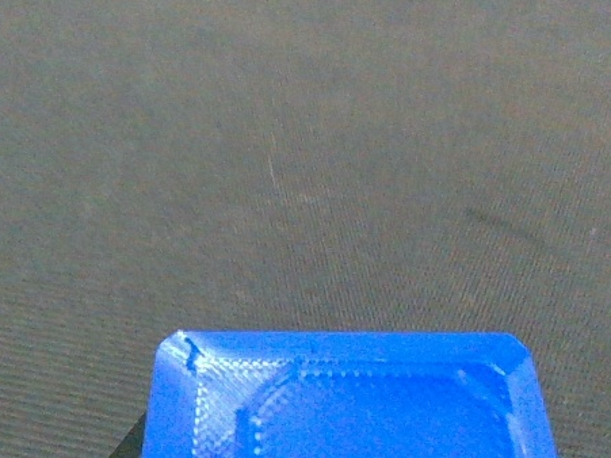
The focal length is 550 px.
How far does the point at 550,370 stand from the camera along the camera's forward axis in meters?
0.174

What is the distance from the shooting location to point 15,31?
0.997ft

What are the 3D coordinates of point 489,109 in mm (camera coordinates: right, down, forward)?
(88, -57, 272)

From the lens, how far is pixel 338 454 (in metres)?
0.061

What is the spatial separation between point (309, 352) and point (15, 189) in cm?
19.6

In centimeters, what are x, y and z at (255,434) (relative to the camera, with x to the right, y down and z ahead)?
(-0.6, 2.4, 6.1)

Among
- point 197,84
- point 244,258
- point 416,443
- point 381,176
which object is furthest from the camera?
point 197,84

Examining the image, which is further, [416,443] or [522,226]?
[522,226]

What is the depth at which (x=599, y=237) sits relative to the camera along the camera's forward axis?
21.6 centimetres

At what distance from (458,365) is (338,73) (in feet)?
0.788

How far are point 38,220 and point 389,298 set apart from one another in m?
0.136

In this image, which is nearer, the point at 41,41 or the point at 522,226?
the point at 522,226

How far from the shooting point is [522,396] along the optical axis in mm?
66

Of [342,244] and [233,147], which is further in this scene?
[233,147]

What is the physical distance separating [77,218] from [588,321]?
18.8 cm

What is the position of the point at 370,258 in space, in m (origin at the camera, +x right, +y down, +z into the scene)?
(0.023, 0.011, 0.202)

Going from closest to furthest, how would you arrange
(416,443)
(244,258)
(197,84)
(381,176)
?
(416,443)
(244,258)
(381,176)
(197,84)

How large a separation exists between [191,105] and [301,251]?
105 millimetres

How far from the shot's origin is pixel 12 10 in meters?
0.320

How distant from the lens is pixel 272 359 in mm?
66

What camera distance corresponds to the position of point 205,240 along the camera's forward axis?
204 millimetres

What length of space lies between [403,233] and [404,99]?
3.59 inches

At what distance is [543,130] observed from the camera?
0.862 feet
